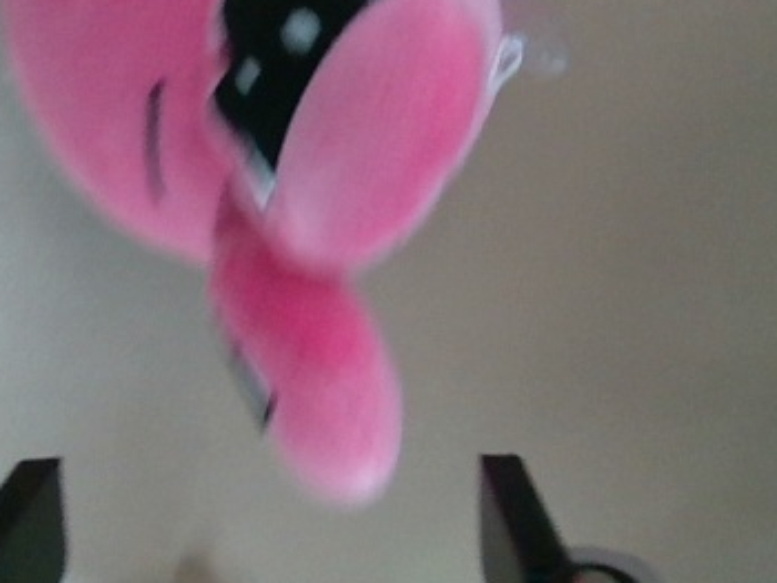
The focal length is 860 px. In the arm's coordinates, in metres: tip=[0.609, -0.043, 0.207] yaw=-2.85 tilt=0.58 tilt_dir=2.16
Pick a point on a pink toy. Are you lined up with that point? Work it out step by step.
Pink toy: at (249, 5)
Where the gripper would land: (250, 365)
Gap right in the picture: about 0.007 m
Gap up in the picture: about 0.075 m
Picture right, in the arm's axes = (cos(yaw), sin(yaw)) = (cos(-2.85), sin(-2.85)) = (-0.958, -0.287)
Picture up, in the arm's axes = (-sin(yaw), cos(yaw)) = (0.287, -0.958)
Move = gap right * picture right + gap up * picture up = 0.007 * (-0.958, -0.287) + 0.075 * (0.287, -0.958) = (0.015, -0.074) m
New position = tip + move = (0.609, -0.043) + (0.015, -0.074) = (0.624, -0.117) m
Length of the move = sqrt(0.015^2 + (-0.074)^2) = 0.076 m
Lined up (within 0.02 m)? 0.076 >= 0.02, so no
